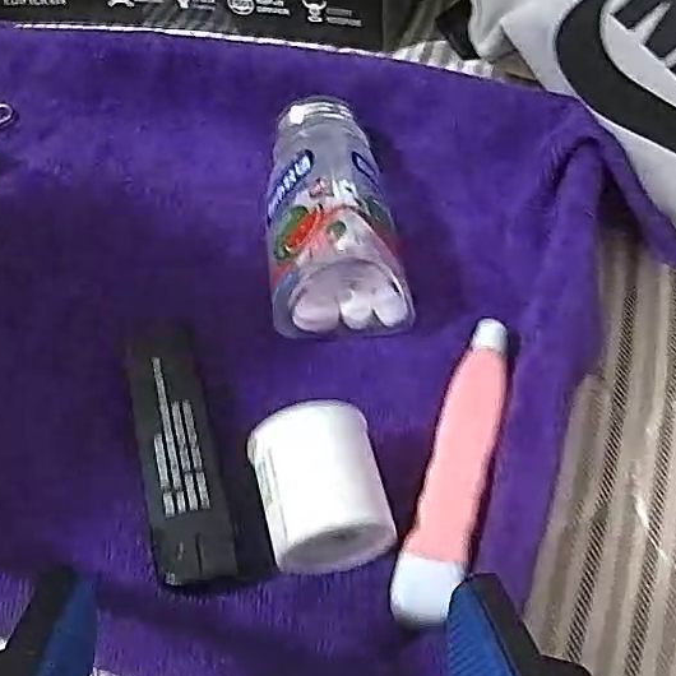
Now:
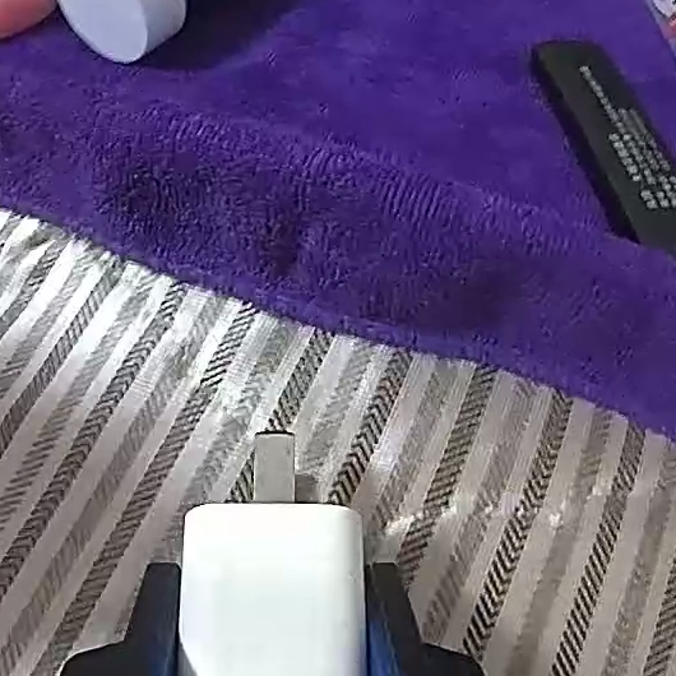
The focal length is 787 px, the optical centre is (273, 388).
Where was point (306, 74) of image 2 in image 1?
out of view
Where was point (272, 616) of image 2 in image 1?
out of view
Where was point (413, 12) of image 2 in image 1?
[54, 298]
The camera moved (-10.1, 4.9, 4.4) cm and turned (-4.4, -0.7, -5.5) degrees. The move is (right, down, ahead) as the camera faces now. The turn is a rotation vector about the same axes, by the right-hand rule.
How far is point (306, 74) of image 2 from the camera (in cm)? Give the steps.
In image 1: out of view, so can't triangulate
Depth ≈ 18.3 cm
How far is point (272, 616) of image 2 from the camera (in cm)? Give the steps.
In image 1: out of view, so can't triangulate
Depth ≈ 9.9 cm
